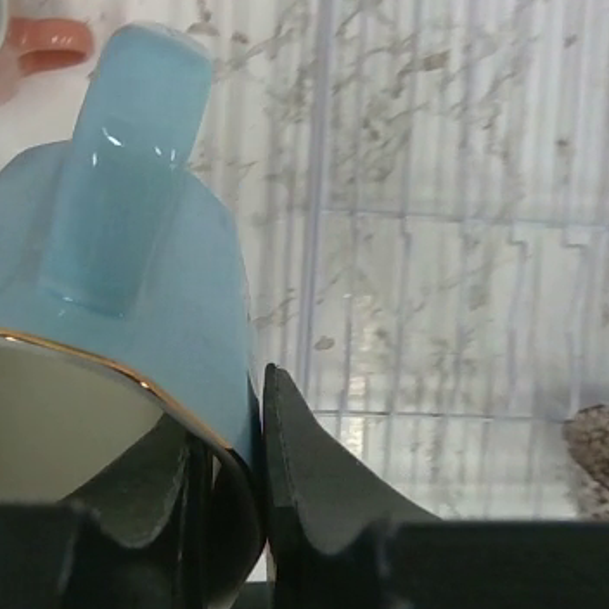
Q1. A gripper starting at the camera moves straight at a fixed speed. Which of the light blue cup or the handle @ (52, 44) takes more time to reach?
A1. The handle

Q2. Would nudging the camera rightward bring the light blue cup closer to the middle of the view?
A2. No

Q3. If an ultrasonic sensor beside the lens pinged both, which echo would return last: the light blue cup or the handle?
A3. The handle

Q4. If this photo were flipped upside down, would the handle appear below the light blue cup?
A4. Yes

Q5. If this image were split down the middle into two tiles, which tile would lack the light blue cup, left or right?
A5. Right

